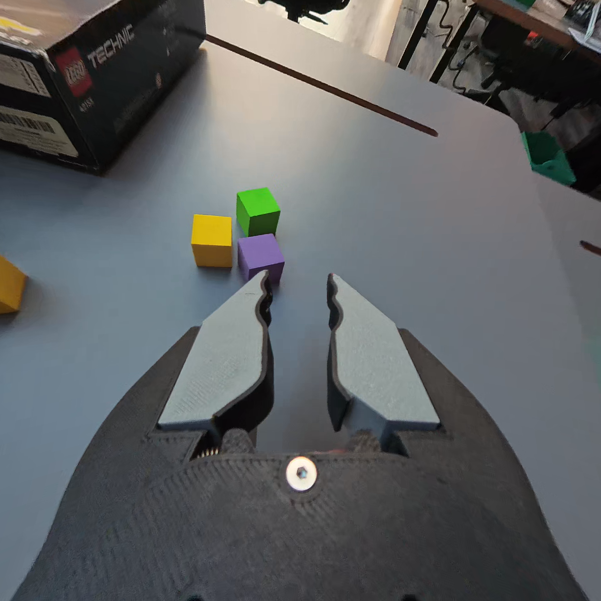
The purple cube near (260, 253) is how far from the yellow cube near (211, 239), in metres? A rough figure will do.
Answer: 0.03 metres
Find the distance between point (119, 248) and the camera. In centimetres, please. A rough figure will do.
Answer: 17 centimetres
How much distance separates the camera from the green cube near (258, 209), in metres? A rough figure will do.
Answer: 0.18 metres
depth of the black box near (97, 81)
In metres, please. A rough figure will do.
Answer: 0.17 metres
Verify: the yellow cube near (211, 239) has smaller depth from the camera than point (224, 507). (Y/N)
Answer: N
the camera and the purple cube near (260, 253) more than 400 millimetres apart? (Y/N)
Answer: N
